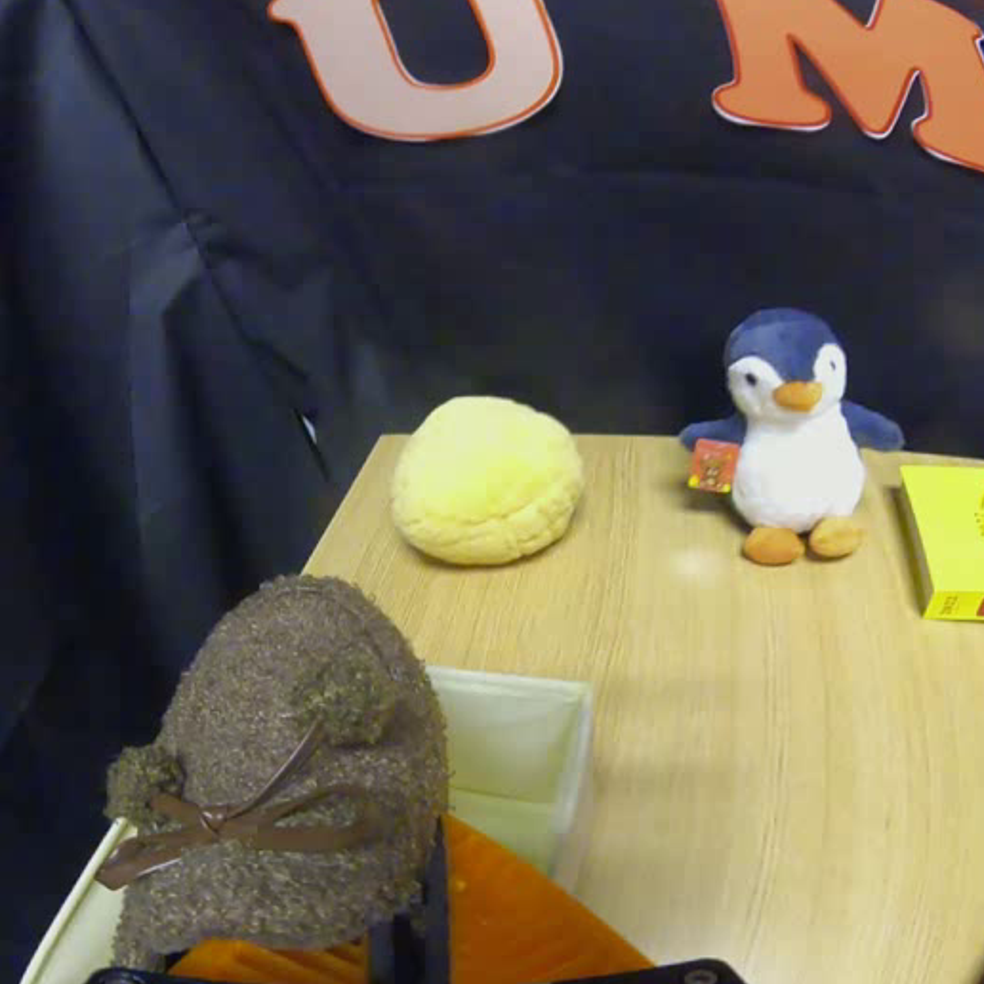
Counting the small penguin toy at (805, 431) and the yellow bun-shaped soft toy at (492, 460), how many lie further left in the image than the yellow bun-shaped soft toy at (492, 460): none or one? none
For an arm entering from the left edge of the camera's view, which of the small penguin toy at (805, 431) or the yellow bun-shaped soft toy at (492, 460) is first in line? the yellow bun-shaped soft toy
